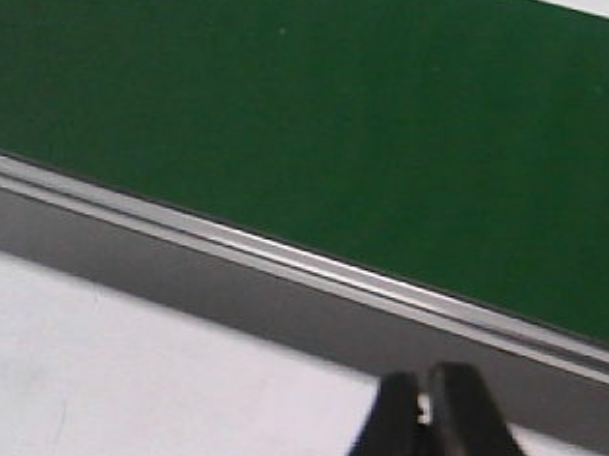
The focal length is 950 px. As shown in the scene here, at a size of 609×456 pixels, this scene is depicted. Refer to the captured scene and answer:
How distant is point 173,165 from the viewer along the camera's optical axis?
1.121 ft

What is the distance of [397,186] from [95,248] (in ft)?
0.40

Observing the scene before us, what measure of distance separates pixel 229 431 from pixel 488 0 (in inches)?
7.73

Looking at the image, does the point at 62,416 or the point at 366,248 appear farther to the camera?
the point at 62,416

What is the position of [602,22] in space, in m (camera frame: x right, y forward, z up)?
(0.119, 0.368, 0.083)

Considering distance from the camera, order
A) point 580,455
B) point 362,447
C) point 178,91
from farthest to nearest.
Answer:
point 178,91 > point 580,455 > point 362,447

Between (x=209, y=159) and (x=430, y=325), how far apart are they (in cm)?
9.8

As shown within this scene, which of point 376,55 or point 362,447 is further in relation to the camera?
point 376,55

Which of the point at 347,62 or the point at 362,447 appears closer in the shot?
the point at 362,447

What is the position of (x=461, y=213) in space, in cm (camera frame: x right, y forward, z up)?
(5.3, 31.9, 0.5)

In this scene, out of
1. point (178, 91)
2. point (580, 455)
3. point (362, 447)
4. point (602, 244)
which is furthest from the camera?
point (178, 91)

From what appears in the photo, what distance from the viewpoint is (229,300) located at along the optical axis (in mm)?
364

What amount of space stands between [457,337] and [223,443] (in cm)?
9.8

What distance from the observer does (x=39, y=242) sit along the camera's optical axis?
39.4cm

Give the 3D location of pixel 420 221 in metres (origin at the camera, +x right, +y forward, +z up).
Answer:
(0.039, 0.319, 0.002)

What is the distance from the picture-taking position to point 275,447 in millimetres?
351

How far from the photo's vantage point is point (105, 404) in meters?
0.37

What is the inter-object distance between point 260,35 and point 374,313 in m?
0.12

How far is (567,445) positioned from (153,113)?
0.635 ft

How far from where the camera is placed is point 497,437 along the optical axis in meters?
0.10

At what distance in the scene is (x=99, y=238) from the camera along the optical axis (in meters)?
0.37

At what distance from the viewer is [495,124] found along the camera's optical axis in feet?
1.12

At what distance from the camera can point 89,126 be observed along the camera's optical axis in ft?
1.17
